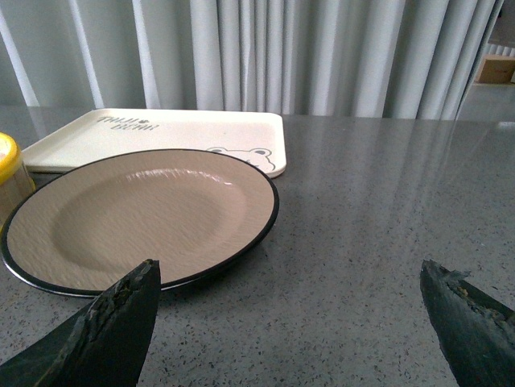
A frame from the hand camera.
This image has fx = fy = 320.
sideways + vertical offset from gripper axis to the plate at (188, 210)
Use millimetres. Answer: left: 78 millimetres; down: 104 millimetres
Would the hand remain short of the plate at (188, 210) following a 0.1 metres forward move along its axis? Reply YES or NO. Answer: YES
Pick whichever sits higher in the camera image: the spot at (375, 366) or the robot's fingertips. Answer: the robot's fingertips
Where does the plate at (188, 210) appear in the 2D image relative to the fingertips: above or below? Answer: above
